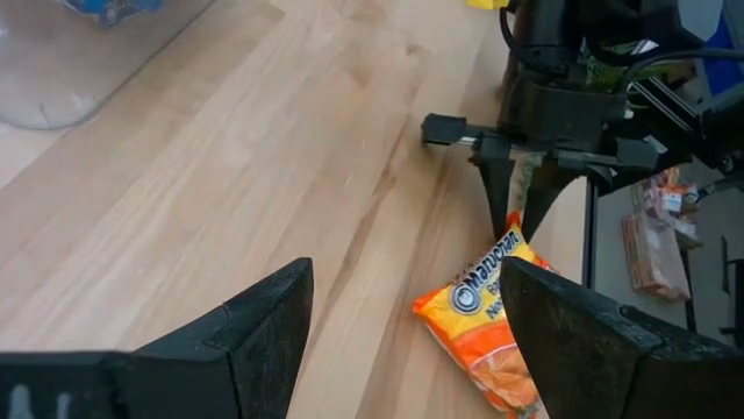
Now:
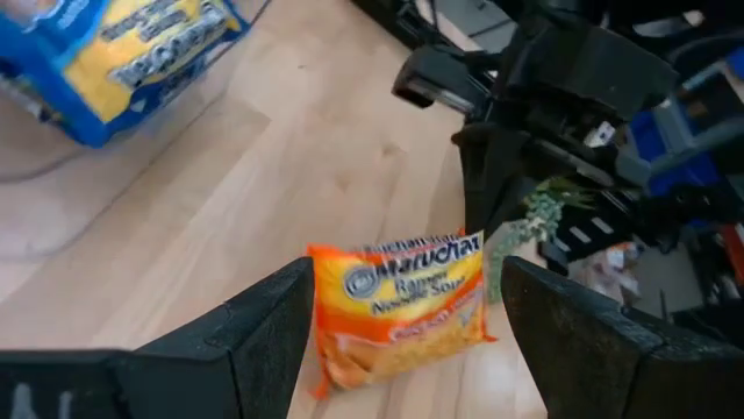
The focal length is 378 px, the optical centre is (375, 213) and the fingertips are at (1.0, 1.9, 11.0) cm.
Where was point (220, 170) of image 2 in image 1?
[233, 58]
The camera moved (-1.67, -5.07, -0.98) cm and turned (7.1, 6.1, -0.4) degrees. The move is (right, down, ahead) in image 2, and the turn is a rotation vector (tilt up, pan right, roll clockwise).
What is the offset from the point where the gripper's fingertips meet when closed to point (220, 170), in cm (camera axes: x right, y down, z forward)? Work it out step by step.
Same point in image 1: (233, 58)
Lens distortion: small
Corrected for the turn = (233, 58) rotated by (-7.1, -6.1, 0.4) degrees = (193, 104)
Parallax in y = 104 - 170 = -66 px
Pixels from centre = 104 - 213 = -109 px
Depth = (focal length × move down - pixels from centre × move ahead) / parallax = (378 × (-5.07) - (-109) × (-0.98)) / (-66) = (-1916.46 - 106.82) / (-66) = -2023.28 / (-66) = 30.7 cm
Right of the camera = (x - centre x) × depth / focal length = (220 - 375) × 30.7 / 378 = -12.6 cm
Down from the camera = (y - centre y) × depth / focal length = (170 - 213) × 30.7 / 378 = -3.5 cm
From the fingertips = (right, down, depth) - fingertips = (-12.6, -3.5, 30.7) - (1.0, 1.9, 11.0) = (-13.6, -5.4, 19.7) cm
If I closed now, would that point be between the fingertips? no
